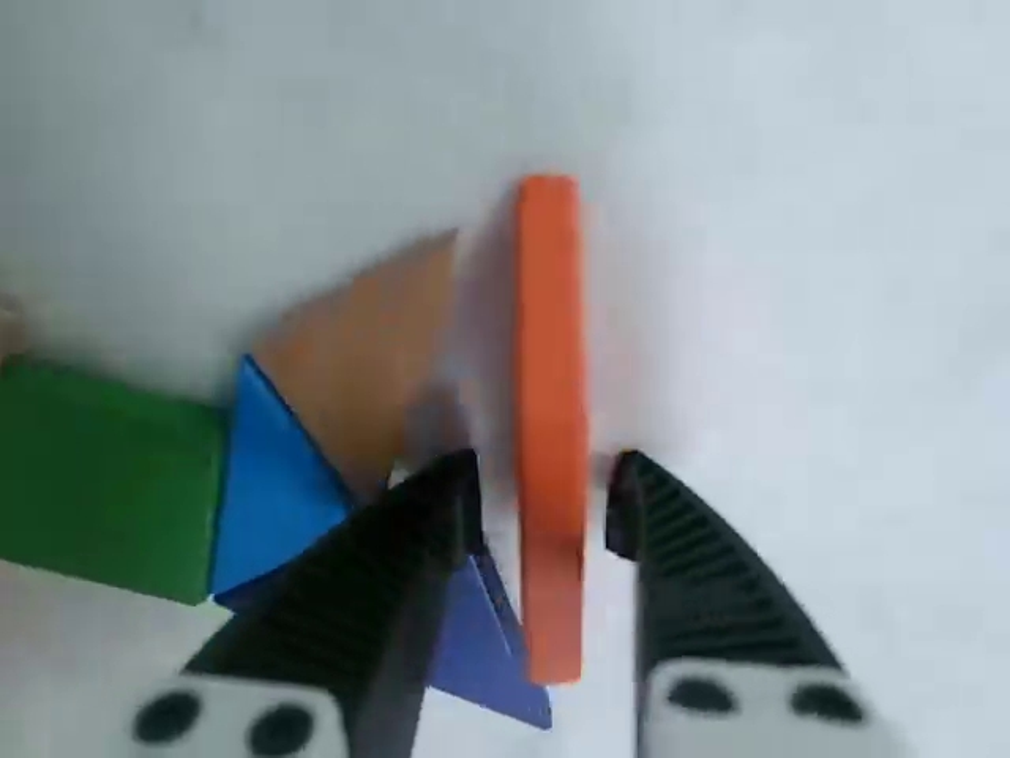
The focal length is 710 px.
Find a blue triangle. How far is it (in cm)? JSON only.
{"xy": [286, 498], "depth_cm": 12.7}
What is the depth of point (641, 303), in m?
0.118
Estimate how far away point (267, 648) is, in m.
0.087
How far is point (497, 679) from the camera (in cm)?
14.0
